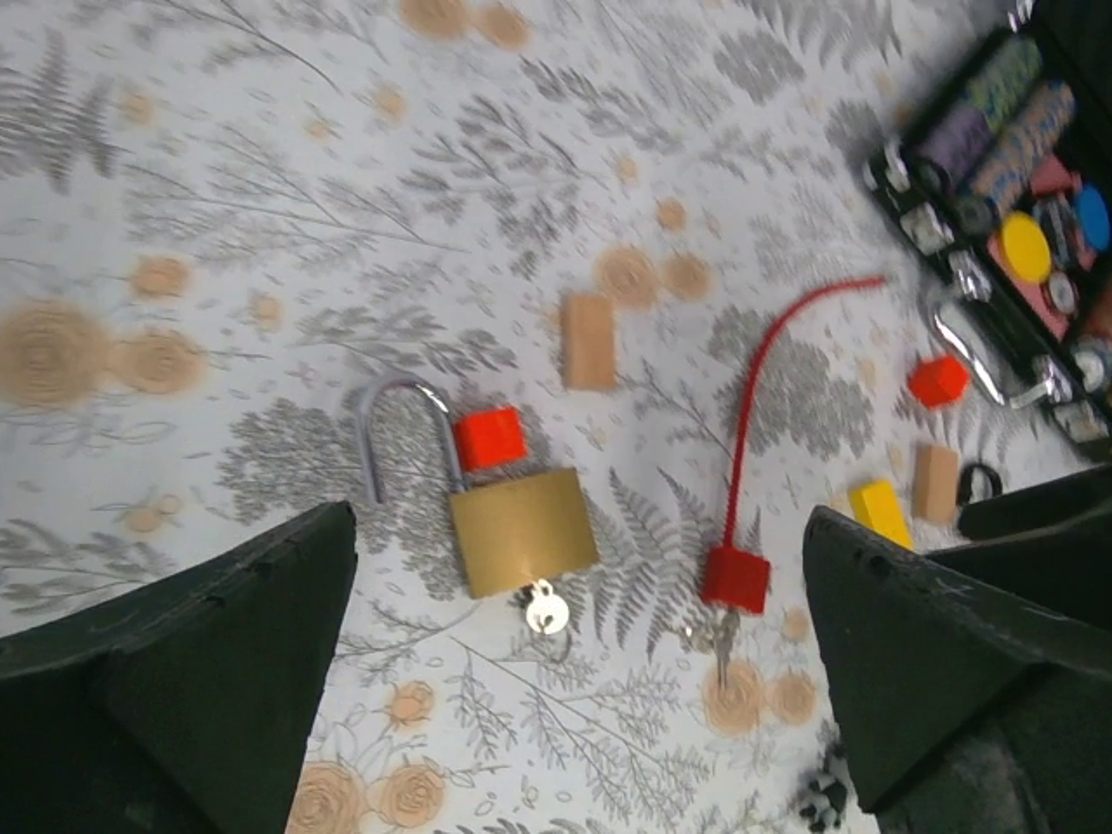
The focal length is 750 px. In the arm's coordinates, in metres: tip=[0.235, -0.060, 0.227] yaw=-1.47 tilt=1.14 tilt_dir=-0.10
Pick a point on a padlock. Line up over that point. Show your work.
Padlock: at (522, 520)
Spot straight below the gripper: (386, 559)
Error right in the image ≈ 0.059 m
Error up in the image ≈ 0.020 m
Image right, in the arm's axes = (cos(yaw), sin(yaw)) = (cos(-1.47), sin(-1.47)) = (0.101, -0.995)
Image up, in the arm's axes = (-sin(yaw), cos(yaw)) = (0.995, 0.101)
Move = error right × image right + error up × image up = 0.059 × (0.101, -0.995) + 0.020 × (0.995, 0.101) = (0.026, -0.057) m
New position = tip + move = (0.235, -0.060) + (0.026, -0.057) = (0.261, -0.117) m
Length of the move = √(0.026² + (-0.057)²) = 0.063 m
Lined up to begin with (within 0.02 m)? 0.063 ≥ 0.02, so no
